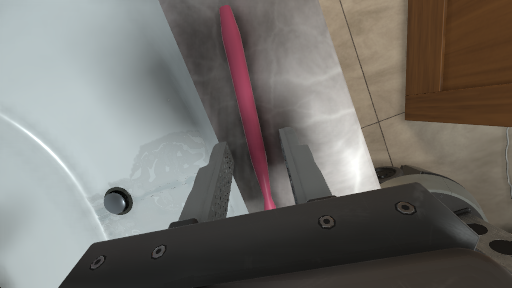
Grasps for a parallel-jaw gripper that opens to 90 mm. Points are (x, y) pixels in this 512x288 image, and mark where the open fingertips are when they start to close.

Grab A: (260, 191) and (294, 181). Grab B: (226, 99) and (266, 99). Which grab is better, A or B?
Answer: B

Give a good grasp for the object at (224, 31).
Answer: [[227, 104], [265, 95]]

